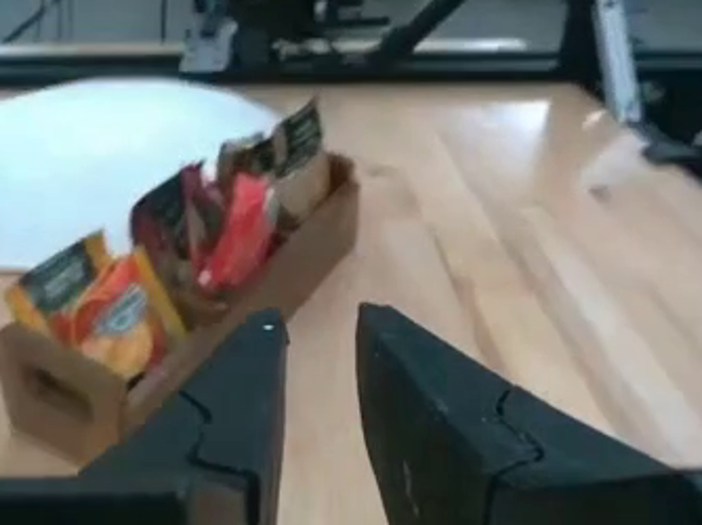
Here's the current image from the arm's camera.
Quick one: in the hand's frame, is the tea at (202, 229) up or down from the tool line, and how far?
0.078 m down
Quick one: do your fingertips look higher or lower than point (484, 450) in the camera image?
higher
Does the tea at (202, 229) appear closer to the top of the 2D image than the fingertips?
yes
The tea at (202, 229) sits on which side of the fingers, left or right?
left
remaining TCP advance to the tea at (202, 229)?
0.231 m
